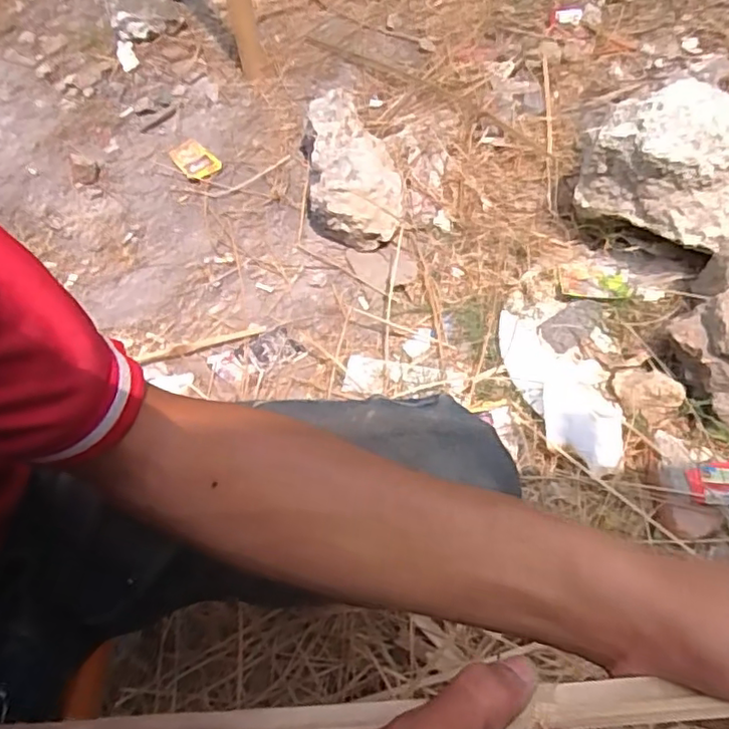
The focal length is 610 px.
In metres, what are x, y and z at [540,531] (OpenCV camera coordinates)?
(0.072, 0.068, 0.251)

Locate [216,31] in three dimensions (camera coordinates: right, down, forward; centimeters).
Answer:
(-31.6, -71.0, 131.0)

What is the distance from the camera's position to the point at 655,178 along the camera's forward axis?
35.12 inches

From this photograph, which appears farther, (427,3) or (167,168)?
(427,3)

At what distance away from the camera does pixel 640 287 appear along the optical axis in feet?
3.232

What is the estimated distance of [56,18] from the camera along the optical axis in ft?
4.414

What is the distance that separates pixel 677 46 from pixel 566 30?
0.223 metres

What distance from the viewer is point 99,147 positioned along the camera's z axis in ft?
3.847

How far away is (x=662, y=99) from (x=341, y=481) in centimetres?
86.3

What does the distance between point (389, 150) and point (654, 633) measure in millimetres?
1048

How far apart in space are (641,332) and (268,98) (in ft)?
2.720

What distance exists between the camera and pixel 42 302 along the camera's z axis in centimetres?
29.0

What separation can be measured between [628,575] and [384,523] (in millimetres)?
105

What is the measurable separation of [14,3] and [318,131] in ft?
2.649

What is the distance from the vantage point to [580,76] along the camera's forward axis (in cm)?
121.1

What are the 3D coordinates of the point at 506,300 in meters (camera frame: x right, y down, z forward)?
(0.231, -0.104, 0.997)

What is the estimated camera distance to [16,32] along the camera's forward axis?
128.1 cm

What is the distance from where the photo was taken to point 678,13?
4.302 ft

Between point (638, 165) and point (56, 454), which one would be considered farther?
point (638, 165)

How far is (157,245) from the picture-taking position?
108.6 cm

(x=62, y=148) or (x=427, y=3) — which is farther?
(x=427, y=3)

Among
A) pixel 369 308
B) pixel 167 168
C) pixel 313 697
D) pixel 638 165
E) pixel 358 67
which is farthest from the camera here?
pixel 358 67

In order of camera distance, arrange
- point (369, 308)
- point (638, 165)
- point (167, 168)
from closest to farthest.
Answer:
1. point (638, 165)
2. point (369, 308)
3. point (167, 168)
